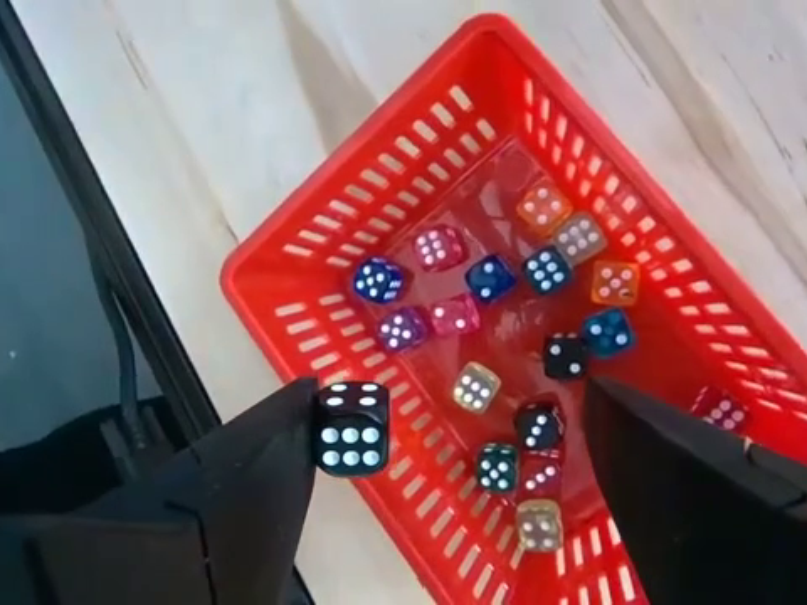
**Down or up in the image: which way moves the gripper away from the small red basket at column 414, row 219?**
down

**Do the jaws appear to the left of the black die? Answer yes or no.**
no

**If the robot picked up the small red basket at column 414, row 219 and carried it over to the black die, would it move up or down in the image?**
down

**Using the black die as the baseline, is the small red basket at column 414, row 219 farther from the camera or closer to it?**
farther

